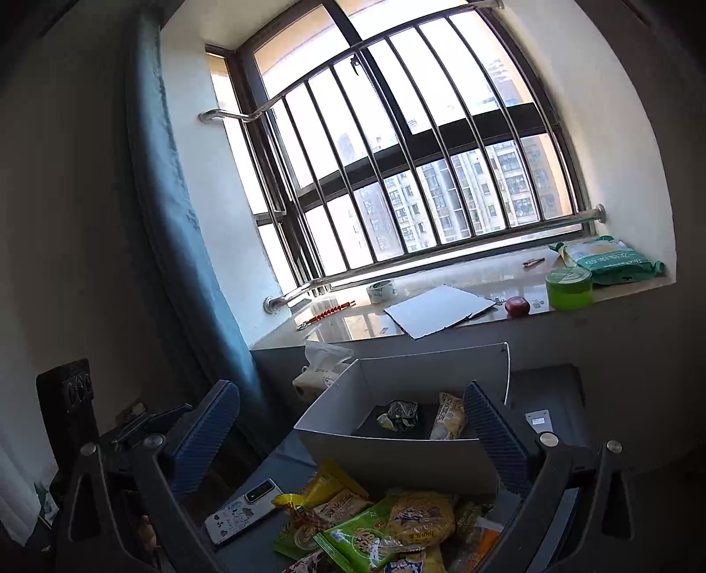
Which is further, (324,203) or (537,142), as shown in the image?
(324,203)

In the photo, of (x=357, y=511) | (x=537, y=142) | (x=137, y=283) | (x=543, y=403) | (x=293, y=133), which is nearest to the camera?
(x=357, y=511)

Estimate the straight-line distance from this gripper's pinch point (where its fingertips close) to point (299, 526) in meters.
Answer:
0.298

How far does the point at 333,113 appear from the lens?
34.07 inches

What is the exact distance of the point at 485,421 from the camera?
0.084 metres

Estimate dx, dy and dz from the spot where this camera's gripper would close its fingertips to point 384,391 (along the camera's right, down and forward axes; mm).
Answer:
(71, 137, 396)

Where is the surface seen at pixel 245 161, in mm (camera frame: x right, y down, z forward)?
(-451, -629, 1008)

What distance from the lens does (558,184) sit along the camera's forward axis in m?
0.649

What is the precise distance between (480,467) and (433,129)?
91.1cm

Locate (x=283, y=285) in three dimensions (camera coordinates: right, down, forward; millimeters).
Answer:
(-271, -82, 1122)

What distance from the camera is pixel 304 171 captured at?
1084 millimetres

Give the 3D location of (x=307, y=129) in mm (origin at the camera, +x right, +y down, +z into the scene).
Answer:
(-166, -722, 938)

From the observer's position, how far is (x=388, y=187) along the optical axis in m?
0.911

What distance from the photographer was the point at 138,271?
693mm

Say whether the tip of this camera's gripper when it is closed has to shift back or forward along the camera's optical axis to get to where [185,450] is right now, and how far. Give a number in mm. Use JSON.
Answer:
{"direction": "back", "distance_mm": 67}

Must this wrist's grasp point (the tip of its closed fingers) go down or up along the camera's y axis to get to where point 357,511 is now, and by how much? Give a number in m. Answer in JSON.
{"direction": "down", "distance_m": 0.217}

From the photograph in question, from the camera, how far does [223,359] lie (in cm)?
71.6

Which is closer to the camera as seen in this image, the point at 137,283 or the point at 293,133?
the point at 137,283

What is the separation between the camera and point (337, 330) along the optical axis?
2.468 ft

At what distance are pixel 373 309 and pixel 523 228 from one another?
564mm

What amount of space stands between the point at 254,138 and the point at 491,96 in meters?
1.000

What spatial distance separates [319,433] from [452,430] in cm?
19.4

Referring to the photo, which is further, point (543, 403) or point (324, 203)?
point (324, 203)

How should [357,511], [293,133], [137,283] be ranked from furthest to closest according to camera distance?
[293,133] > [137,283] > [357,511]

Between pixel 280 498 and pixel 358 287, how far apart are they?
958mm

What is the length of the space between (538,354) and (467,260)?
0.591 meters

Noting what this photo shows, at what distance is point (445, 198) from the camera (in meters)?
0.829
